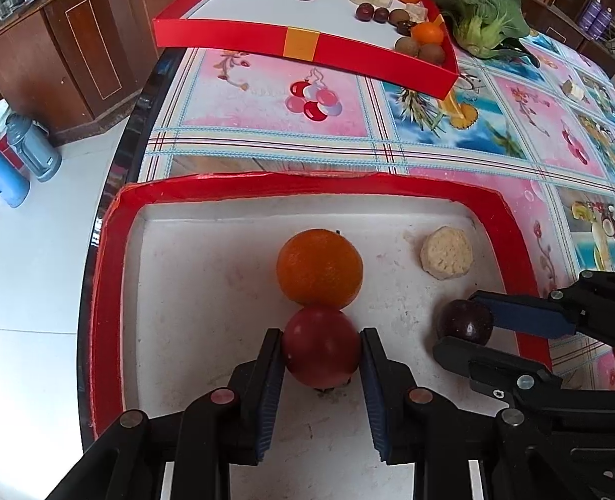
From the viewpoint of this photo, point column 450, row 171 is 19.1cm away.
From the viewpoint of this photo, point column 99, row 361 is 9.4cm away.
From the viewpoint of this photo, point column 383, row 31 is 25.3cm away.
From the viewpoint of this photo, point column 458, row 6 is 23.9cm away.
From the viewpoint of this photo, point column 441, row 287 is 15.3cm away.
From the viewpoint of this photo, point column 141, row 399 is 11.4cm away.
